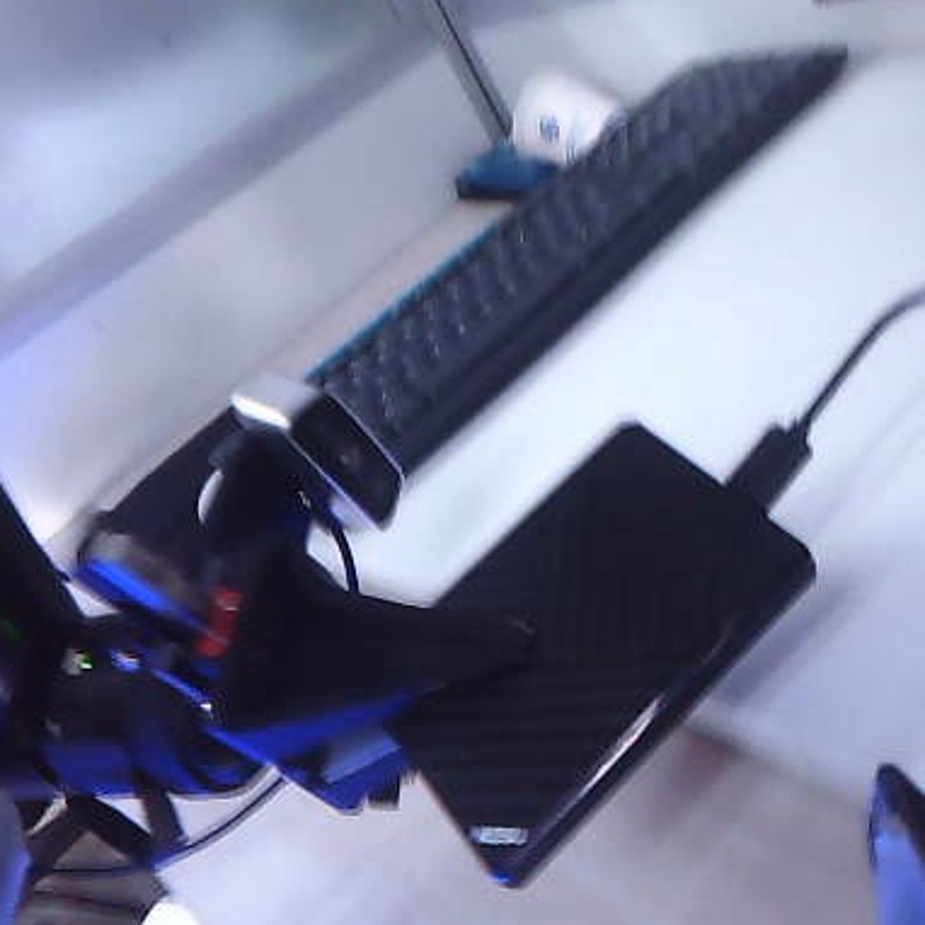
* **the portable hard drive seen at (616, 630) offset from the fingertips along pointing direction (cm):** 15.7
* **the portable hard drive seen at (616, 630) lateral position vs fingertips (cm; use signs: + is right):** +2.3
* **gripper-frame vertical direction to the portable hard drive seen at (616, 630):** down
